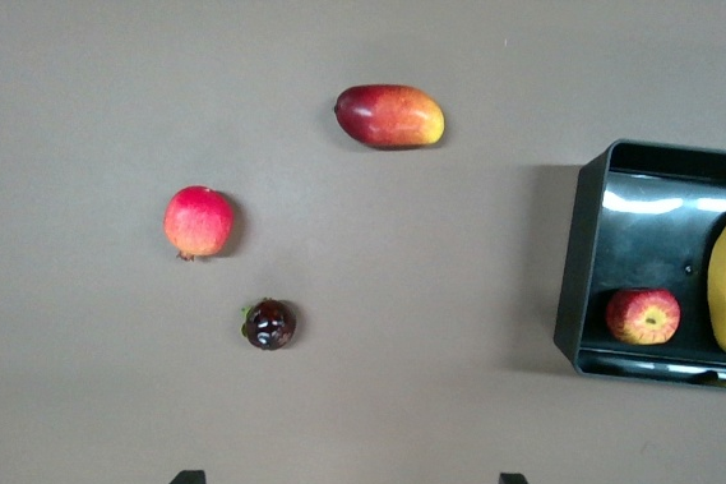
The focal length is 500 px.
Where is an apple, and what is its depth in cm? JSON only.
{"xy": [644, 316], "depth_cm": 54.6}
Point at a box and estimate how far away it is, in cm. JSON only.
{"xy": [583, 257], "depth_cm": 53.3}
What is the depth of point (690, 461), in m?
0.640
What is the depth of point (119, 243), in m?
0.613
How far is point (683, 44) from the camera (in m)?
0.562
